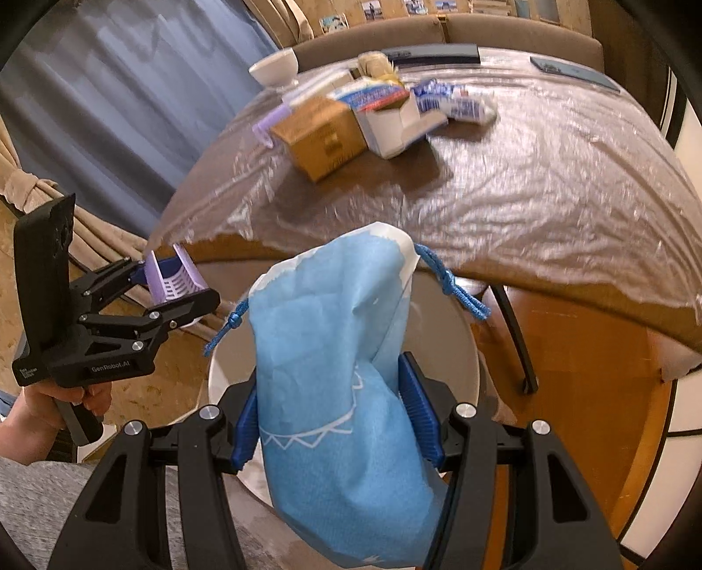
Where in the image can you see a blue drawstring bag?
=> (334,377)
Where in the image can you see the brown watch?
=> The camera can't see the brown watch from here.
